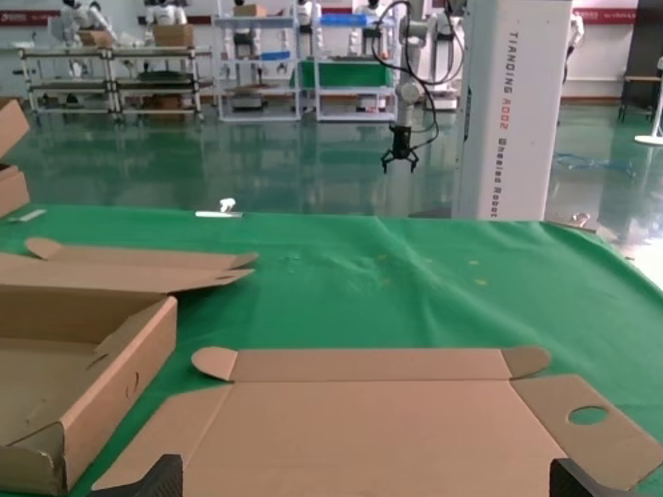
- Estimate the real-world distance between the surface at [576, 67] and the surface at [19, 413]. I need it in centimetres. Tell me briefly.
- The 3D distance between the surface at [576, 67] and the surface at [19, 413] comes to 577.5 cm.
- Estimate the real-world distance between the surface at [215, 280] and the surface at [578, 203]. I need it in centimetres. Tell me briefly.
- The 3D distance between the surface at [215, 280] and the surface at [578, 203] comes to 289.0 cm.
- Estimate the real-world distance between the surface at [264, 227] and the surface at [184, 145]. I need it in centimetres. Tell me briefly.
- The 3D distance between the surface at [264, 227] and the surface at [184, 145] comes to 343.9 cm.
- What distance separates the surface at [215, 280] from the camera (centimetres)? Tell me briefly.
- From where the picture was taken, the surface at [215, 280] is about 54.5 cm away.
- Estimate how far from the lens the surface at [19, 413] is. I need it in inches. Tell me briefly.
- The depth of the surface at [19, 413] is 16.4 in.
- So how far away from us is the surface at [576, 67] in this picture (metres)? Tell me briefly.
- In camera coordinates, the surface at [576, 67] has a depth of 5.136 m.
